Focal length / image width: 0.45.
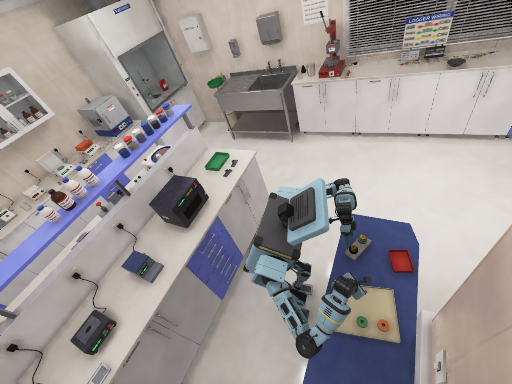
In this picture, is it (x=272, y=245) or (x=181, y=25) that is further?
(x=181, y=25)

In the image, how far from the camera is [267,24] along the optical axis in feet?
10.406

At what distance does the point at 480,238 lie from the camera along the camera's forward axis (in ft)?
7.058

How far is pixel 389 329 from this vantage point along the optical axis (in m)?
1.149

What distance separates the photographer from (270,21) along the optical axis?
3.130 meters

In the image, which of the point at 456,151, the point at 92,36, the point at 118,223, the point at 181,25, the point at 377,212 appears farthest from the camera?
the point at 181,25

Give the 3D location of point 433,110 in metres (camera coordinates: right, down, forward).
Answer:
(2.119, -0.973, 2.842)

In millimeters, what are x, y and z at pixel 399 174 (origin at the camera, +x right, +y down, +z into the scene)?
(1732, -211, 2873)

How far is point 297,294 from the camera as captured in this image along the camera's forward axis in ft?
5.752

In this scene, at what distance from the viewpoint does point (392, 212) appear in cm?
256.0

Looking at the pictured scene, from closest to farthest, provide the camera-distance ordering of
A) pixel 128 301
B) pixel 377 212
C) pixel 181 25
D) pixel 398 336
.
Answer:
pixel 398 336, pixel 128 301, pixel 377 212, pixel 181 25

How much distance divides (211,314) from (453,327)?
1.932m

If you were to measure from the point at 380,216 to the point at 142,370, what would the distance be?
2.489 m

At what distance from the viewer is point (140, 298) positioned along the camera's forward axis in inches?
64.68

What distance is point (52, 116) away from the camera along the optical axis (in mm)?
3394

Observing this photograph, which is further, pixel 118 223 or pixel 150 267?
pixel 118 223

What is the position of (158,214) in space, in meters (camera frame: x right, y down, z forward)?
(-0.816, 0.188, 1.993)

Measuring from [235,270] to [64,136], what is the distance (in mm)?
3297

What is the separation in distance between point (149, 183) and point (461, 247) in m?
2.856

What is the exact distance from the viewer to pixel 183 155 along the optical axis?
2.423 meters

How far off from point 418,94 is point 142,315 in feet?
11.488

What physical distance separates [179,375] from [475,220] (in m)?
2.980
